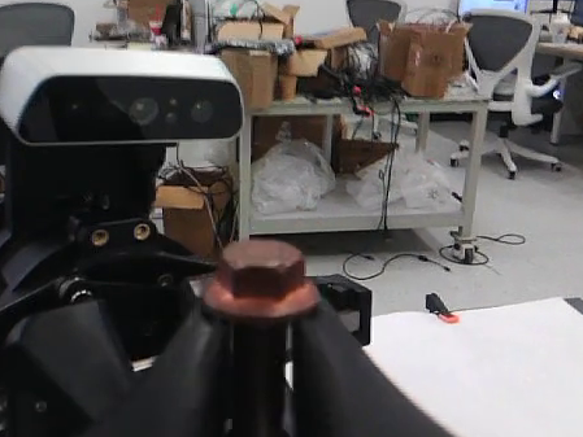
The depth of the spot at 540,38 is 12 ft.
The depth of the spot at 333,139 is 9 ft.
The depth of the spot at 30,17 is 10 ft.
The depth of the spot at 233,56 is 7 ft.
